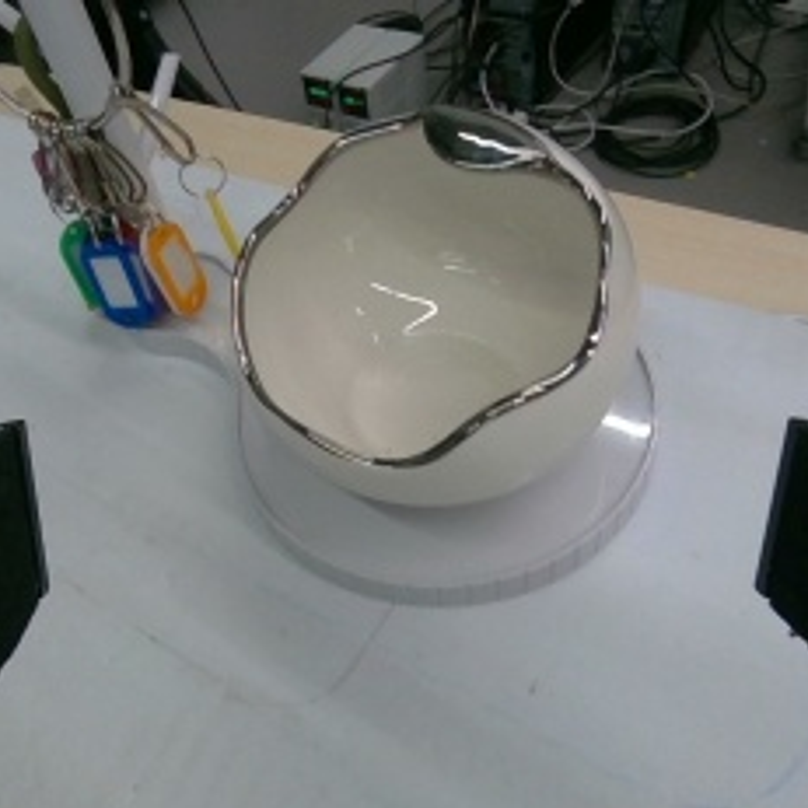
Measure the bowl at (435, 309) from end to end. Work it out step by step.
Physical size ≈ 12.3 cm
Opposite edges: (306, 461), (574, 161)
Size in the image = √((574 - 306)² + (461 - 161)²) = 402 px
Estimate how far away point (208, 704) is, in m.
0.262
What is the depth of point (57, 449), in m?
0.345
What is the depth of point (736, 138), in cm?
137.1
